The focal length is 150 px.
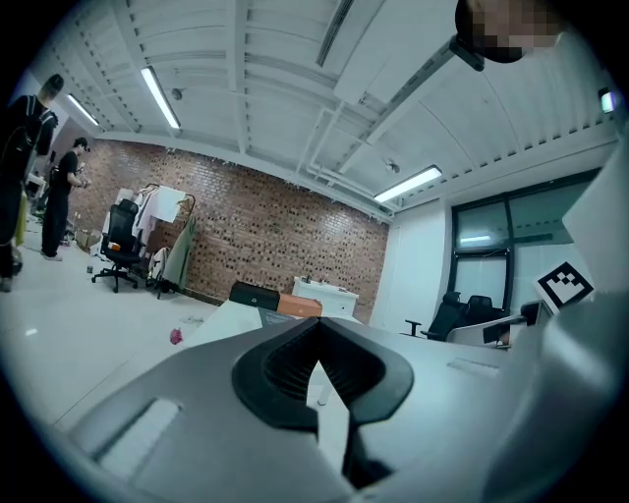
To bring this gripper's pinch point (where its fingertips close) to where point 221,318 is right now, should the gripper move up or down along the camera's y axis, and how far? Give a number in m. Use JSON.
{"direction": "down", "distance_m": 0.197}

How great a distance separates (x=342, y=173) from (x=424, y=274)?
7.184 feet

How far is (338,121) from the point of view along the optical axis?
5.144 feet

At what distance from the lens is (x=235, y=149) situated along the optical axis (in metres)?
2.28

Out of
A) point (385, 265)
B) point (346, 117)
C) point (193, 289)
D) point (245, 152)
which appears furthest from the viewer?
point (385, 265)

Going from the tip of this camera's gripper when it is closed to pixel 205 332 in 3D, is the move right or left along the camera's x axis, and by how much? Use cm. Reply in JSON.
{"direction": "left", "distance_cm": 32.1}

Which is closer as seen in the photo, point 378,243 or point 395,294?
point 395,294

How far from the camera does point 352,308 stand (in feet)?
7.46

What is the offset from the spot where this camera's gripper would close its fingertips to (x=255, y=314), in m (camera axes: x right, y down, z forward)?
(-0.268, 0.232, 0.465)

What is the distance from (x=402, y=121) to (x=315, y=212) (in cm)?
194.2

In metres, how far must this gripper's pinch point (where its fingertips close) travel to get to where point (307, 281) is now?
2.40

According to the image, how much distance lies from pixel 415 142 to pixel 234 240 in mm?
3022

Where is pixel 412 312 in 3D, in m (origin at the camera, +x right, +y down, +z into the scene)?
(1.575, 1.063, 2.069)

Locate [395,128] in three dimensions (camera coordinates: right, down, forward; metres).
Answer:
(0.987, -1.497, 1.410)

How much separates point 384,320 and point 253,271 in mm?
2575

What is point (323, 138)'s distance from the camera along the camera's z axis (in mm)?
1623

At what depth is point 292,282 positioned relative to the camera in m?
2.47

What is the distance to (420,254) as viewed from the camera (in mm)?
2270

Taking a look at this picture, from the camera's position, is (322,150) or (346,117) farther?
(322,150)

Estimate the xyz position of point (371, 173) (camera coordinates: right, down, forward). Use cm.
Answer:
(97.3, -133.1, 237.9)

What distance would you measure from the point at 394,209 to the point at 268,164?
2.64 metres

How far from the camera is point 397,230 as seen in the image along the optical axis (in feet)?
9.74

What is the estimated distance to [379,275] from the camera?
3066 mm

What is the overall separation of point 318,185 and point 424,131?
6.166ft

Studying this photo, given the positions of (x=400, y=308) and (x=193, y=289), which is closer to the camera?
(x=193, y=289)

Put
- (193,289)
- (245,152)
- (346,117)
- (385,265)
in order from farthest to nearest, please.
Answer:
(385,265) → (245,152) → (193,289) → (346,117)

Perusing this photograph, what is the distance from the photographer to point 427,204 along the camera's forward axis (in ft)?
7.71
